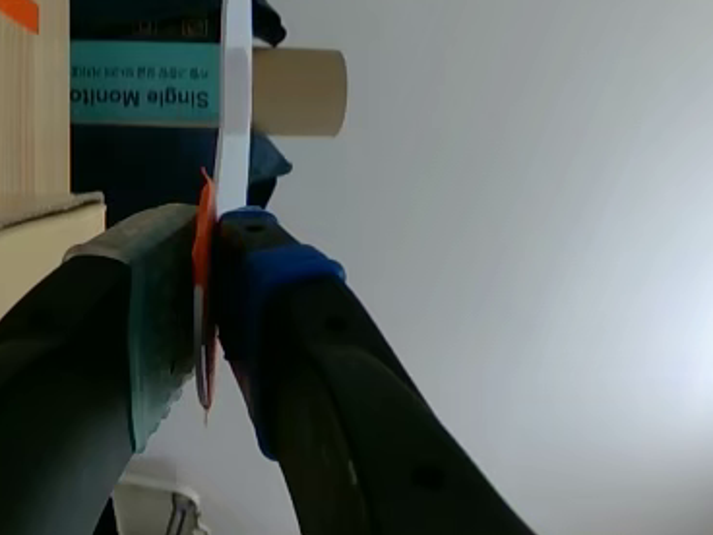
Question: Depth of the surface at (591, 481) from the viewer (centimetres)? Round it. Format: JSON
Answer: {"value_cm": 224}

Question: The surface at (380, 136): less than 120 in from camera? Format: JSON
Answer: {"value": true}

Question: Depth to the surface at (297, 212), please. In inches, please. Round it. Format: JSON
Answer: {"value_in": 57}

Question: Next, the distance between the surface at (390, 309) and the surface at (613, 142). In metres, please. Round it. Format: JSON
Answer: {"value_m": 0.58}

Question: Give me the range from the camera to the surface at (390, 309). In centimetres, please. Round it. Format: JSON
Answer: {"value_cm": 166}

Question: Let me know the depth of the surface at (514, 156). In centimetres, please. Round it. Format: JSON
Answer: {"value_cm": 136}

